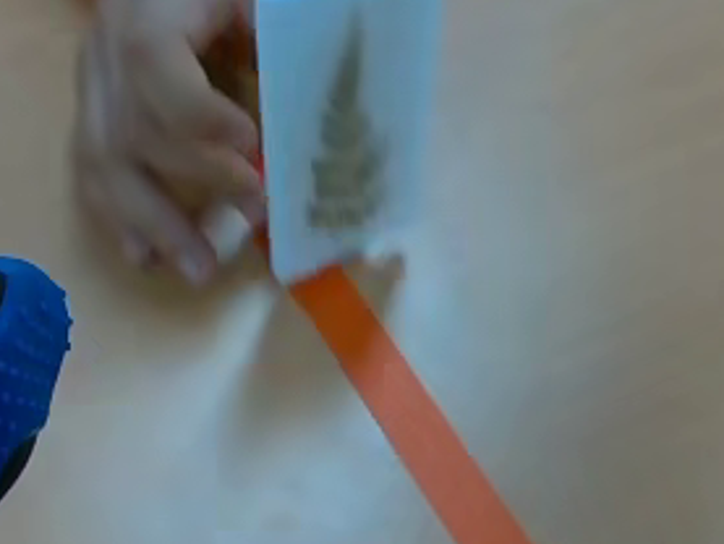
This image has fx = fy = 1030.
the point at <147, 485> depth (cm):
29.4
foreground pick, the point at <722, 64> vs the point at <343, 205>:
point at <343, 205>
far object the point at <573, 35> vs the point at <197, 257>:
point at <573, 35>
